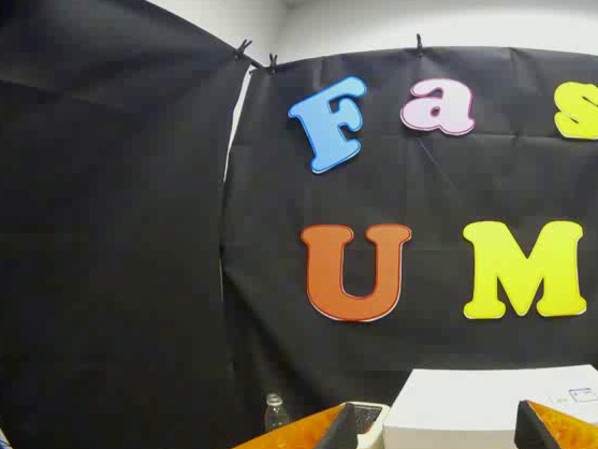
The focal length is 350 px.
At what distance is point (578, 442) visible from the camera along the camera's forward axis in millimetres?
65

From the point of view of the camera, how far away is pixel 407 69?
0.98 metres

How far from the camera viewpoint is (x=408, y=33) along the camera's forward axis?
1041 millimetres

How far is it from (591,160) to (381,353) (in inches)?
33.63

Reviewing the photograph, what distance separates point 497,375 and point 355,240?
0.54 metres

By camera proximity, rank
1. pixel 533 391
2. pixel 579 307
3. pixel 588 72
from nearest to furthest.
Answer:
1. pixel 533 391
2. pixel 579 307
3. pixel 588 72

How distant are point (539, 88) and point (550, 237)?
0.55 m

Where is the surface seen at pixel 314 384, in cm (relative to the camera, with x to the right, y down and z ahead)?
(0.8, 50.0, 88.4)

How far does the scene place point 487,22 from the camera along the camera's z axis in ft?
3.06

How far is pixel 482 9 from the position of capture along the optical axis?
96.0cm

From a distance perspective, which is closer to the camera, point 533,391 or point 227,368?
point 533,391

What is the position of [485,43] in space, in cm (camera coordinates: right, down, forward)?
(55.5, -74.4, 91.7)

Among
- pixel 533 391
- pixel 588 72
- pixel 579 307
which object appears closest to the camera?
pixel 533 391

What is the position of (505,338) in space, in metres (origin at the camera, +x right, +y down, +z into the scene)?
(0.497, 0.331, 0.698)

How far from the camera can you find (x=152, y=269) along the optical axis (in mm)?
848

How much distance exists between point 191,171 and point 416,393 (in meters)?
0.85

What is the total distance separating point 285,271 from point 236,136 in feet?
1.70

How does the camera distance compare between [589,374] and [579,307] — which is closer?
[589,374]

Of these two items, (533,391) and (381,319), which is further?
(381,319)

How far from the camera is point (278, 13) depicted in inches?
61.45

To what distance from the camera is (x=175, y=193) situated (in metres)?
0.92

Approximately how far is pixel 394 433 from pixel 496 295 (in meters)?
0.54

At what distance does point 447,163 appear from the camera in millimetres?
862
